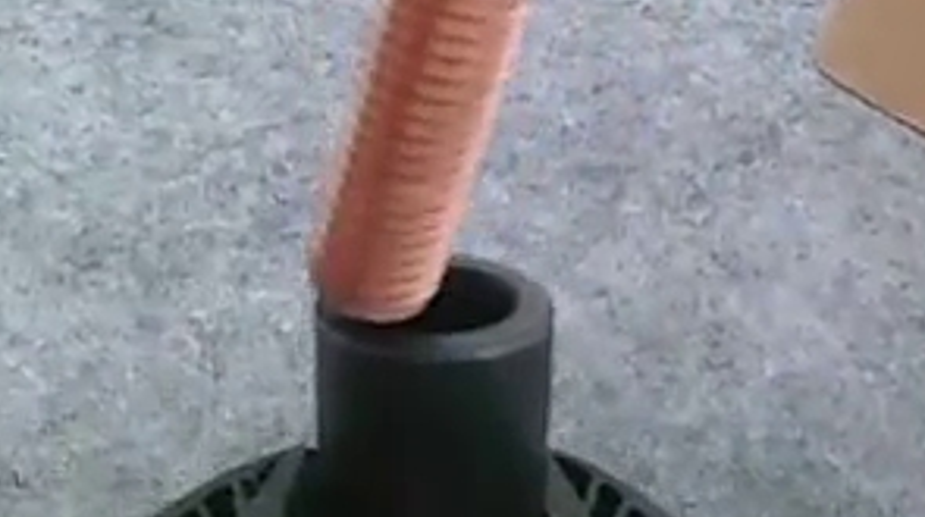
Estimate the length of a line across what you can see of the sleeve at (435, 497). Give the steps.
Real size ≈ 2.0 cm
Endpoints: (310, 490), (548, 504)
Apparent size = √((548 − 310)² + (504 − 490)²) = 238 px
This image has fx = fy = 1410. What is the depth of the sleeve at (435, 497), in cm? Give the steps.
Depth = focal length × real size ÷ apparent size = 1410 × 2.0 ÷ 238 = 11.8 cm
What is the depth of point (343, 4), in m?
0.322
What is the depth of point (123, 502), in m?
0.243
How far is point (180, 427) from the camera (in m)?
0.253
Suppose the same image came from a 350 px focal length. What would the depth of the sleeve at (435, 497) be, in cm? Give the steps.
Depth = focal length × real size ÷ apparent size = 350 × 2.0 ÷ 238 = 2.9 cm
